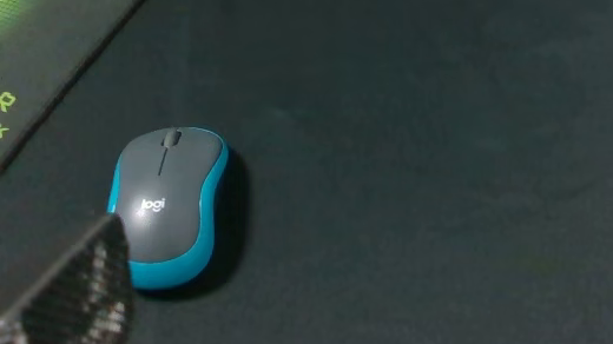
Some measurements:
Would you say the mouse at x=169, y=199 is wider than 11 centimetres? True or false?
False
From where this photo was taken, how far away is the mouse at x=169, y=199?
From the lens, the mouse at x=169, y=199 is about 365 millimetres away.
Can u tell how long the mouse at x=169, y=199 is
Measured along its longest side, the mouse at x=169, y=199 is about 87 millimetres.
